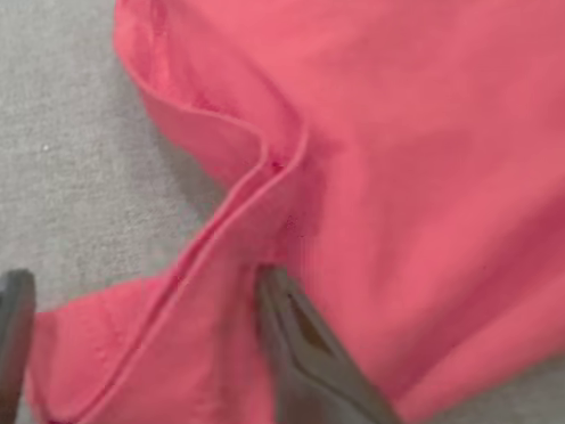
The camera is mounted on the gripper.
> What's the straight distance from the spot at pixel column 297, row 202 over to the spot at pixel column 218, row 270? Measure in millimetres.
Approx. 25mm
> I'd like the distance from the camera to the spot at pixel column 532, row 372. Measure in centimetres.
Approx. 11.9cm
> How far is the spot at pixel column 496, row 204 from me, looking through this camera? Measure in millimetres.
Approx. 124mm
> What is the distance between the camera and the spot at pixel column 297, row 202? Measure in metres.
Approx. 0.115m
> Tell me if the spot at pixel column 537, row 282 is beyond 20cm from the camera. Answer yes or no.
No
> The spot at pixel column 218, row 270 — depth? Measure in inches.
Approx. 3.9in
